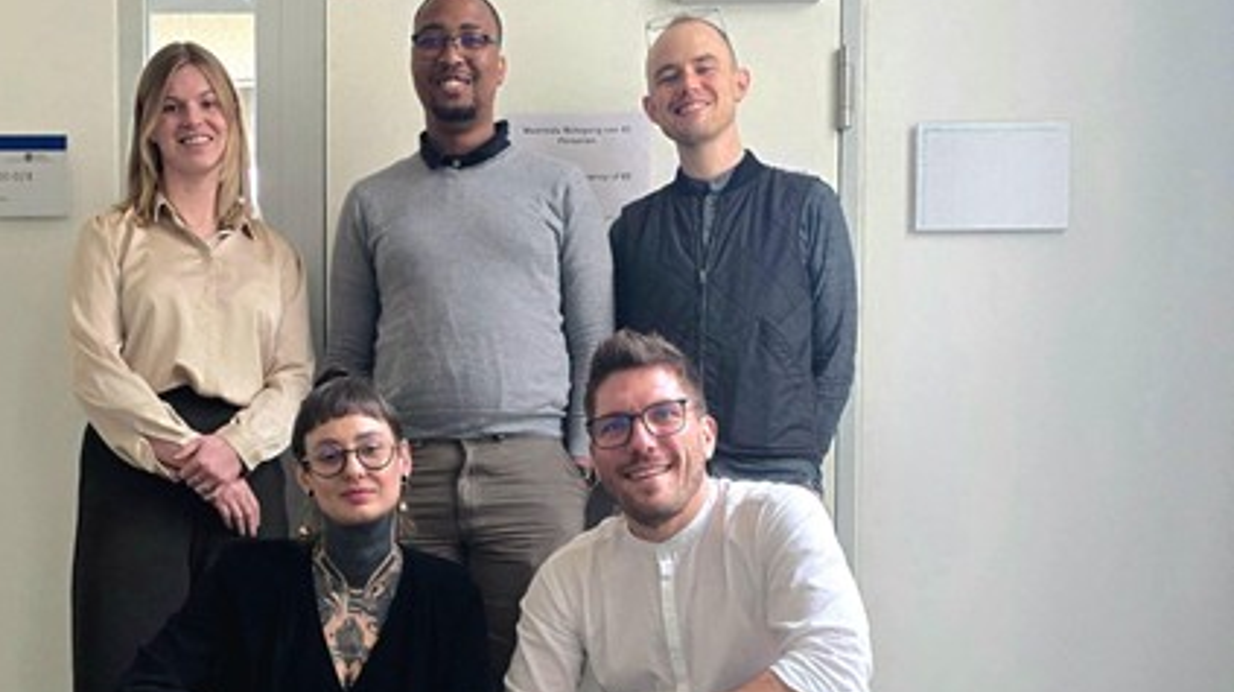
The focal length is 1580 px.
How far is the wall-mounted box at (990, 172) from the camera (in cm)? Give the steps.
Edges: (911, 178), (1070, 178)
True span ≈ 32.2 cm
Span in the image = 1070 - 911 = 159 px
Depth = focal length × true span / span in the image = 1580 × 32.2 / 159 = 320.0 cm
